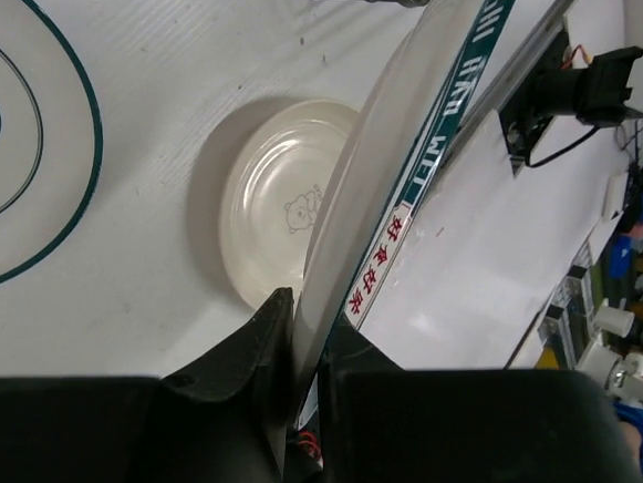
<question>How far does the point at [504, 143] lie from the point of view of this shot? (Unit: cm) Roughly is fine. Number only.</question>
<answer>60</answer>
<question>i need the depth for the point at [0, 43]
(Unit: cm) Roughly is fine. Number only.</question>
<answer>23</answer>
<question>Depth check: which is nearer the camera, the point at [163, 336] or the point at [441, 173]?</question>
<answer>point at [163, 336]</answer>
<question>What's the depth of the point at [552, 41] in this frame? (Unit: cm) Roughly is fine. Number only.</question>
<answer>61</answer>
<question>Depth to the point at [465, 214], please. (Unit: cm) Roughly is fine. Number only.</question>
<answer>58</answer>
